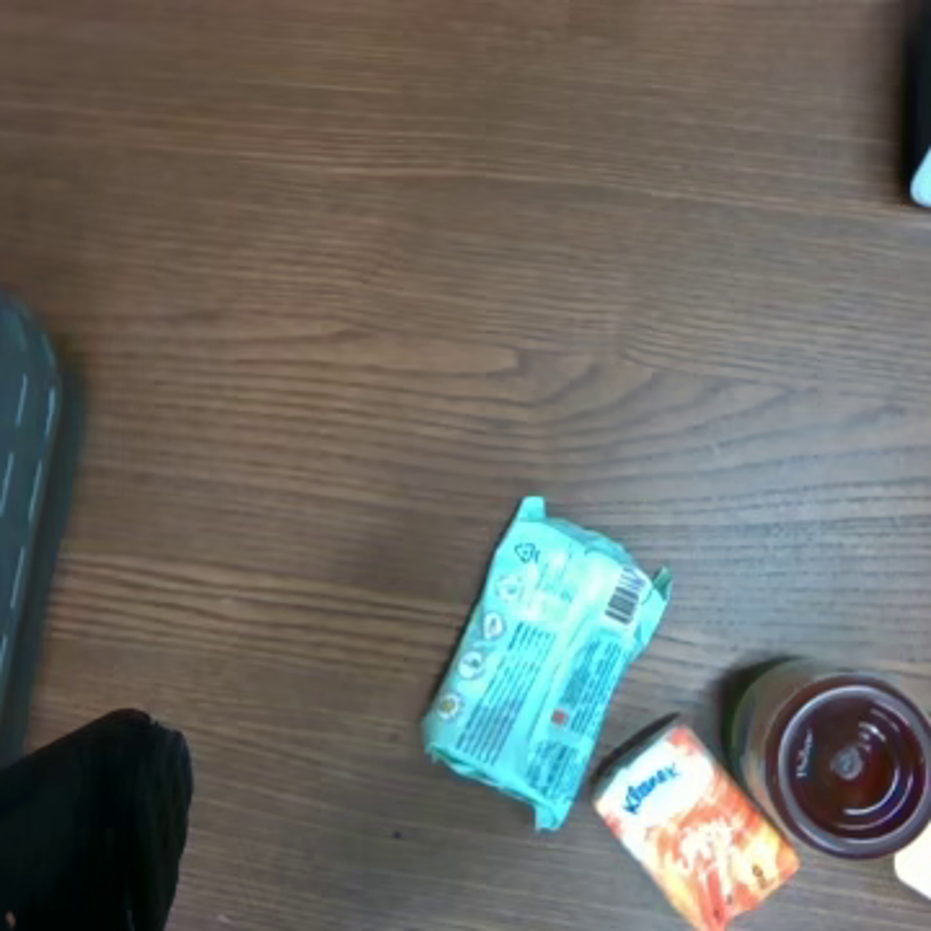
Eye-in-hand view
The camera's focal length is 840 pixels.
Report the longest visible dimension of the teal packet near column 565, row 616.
Roughly 4.5 in.
